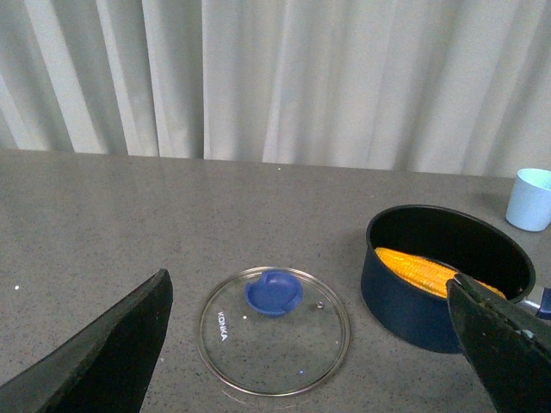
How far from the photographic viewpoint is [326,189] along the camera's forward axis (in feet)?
2.14

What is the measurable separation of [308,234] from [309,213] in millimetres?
60

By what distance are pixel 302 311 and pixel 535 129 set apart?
620 millimetres

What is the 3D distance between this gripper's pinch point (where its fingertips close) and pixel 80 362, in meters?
0.06

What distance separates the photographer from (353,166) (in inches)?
28.96

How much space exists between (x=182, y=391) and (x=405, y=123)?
0.61m

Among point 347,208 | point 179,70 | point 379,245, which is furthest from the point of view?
point 179,70

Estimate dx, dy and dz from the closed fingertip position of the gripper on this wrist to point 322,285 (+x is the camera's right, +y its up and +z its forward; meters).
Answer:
(0.051, -0.070, 0.325)

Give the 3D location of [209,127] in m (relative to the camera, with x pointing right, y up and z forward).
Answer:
(-0.131, 0.169, 0.695)

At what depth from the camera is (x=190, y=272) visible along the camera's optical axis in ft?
1.49

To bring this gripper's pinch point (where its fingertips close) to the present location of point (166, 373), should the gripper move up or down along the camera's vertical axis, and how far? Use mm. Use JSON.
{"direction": "down", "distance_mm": 135}

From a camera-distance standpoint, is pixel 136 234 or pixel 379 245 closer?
pixel 379 245

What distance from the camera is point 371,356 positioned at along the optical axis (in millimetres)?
349

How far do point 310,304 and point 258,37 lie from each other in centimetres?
48.5

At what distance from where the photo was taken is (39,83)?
0.72m

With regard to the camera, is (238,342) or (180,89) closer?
(238,342)

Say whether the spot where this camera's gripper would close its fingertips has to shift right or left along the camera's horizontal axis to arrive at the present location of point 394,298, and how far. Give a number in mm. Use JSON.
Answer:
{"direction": "right", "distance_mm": 113}

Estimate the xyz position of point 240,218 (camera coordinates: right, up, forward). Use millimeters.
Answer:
(-56, -11, 566)

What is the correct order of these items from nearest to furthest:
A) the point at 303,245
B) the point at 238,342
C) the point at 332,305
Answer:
1. the point at 238,342
2. the point at 332,305
3. the point at 303,245

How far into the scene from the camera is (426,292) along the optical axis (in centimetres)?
31.3

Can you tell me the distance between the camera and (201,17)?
0.61 meters

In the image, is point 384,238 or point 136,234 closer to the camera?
point 384,238

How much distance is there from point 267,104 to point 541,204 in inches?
19.43

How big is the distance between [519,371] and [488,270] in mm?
393

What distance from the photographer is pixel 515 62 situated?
0.61 meters

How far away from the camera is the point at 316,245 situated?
0.51m

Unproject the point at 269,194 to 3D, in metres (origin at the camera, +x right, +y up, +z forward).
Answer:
(-0.009, 0.031, 0.634)
